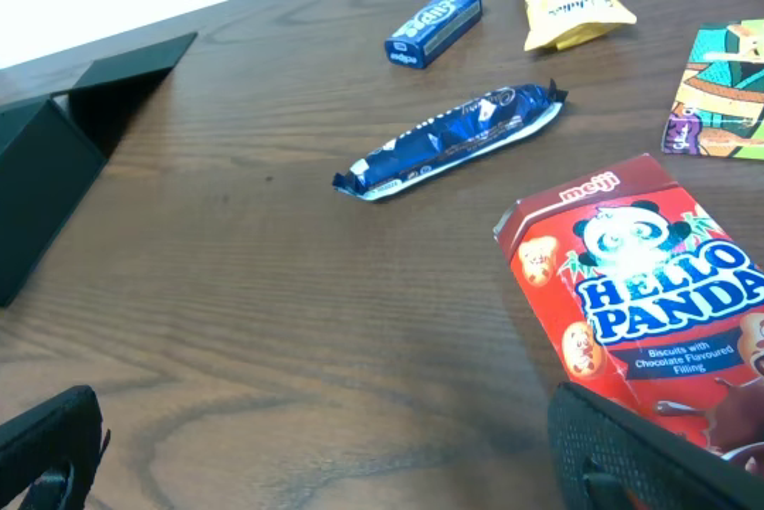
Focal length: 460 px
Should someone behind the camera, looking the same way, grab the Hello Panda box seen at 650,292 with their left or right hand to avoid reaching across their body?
Right
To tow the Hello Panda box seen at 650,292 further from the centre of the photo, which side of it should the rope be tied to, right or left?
Right
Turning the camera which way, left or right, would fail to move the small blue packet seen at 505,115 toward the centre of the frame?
Left
